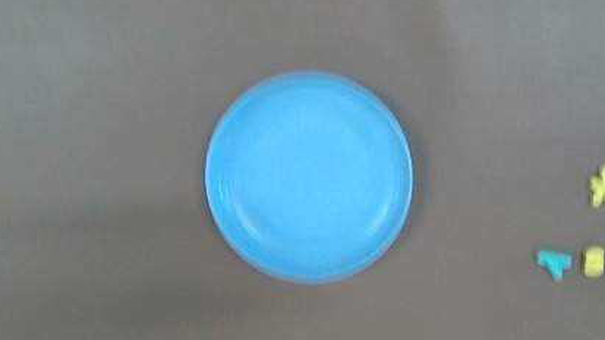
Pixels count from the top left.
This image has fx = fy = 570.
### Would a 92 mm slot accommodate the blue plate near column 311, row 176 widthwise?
No.

